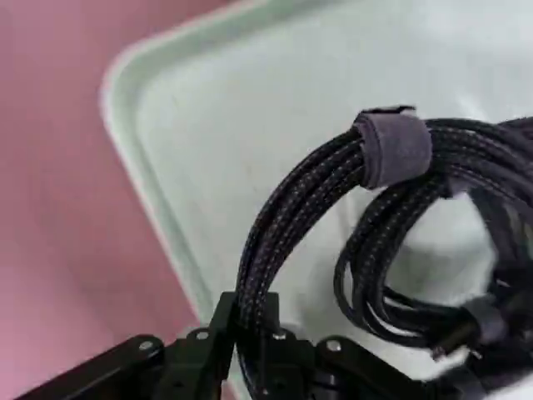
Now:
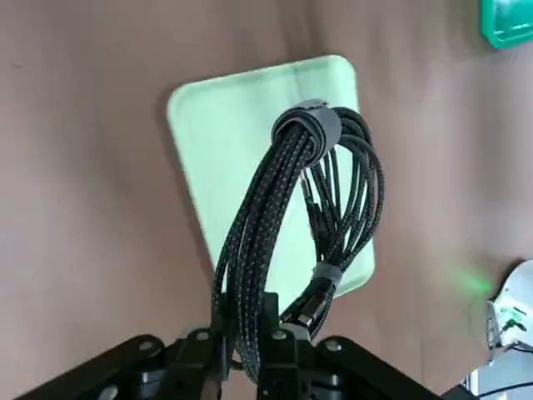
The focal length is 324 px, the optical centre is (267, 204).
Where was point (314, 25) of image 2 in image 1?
out of view
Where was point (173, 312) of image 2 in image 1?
out of view
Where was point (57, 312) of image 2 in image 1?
out of view
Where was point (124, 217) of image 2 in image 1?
[81, 315]
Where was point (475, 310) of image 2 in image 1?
out of view
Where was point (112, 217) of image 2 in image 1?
[62, 317]
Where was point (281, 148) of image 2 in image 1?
moved
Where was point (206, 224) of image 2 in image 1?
hidden
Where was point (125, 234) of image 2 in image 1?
[87, 343]
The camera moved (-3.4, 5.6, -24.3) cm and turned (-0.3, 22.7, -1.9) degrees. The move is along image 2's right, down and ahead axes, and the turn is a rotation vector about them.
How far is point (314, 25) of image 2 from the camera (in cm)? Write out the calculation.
In image 1: out of view, so can't triangulate
Depth ≈ 43.4 cm
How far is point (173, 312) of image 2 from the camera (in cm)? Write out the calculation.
In image 1: out of view, so can't triangulate
Depth ≈ 45.8 cm
